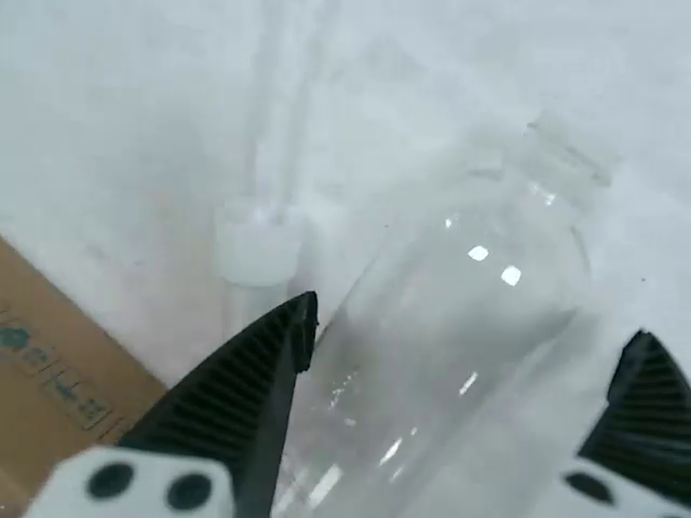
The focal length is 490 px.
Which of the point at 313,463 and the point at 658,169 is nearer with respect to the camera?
the point at 658,169

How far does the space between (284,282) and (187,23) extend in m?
0.097

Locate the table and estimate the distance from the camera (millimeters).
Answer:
[130,97], 181 millimeters

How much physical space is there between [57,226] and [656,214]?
0.216 meters

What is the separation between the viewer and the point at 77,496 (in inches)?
2.72

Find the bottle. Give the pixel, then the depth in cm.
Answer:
[465,292], 15.6 cm

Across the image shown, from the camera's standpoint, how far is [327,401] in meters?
0.175

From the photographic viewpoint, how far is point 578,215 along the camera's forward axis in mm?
147

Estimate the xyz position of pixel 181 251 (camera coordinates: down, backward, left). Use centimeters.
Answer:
(-0.3, -18.6, 6.7)

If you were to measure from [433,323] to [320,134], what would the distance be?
0.243 feet

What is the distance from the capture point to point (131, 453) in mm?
77

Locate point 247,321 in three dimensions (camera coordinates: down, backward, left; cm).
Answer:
(2.3, -18.1, 4.1)

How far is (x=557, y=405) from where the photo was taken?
0.516 ft

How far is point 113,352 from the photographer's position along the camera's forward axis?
0.190m

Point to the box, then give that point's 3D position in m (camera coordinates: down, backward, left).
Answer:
[43,366], at (0.036, -0.162, 0.104)

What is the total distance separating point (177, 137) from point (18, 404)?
100 millimetres

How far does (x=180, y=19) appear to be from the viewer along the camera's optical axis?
17.1 cm

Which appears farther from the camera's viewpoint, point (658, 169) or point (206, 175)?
point (206, 175)

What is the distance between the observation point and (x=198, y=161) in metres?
0.178
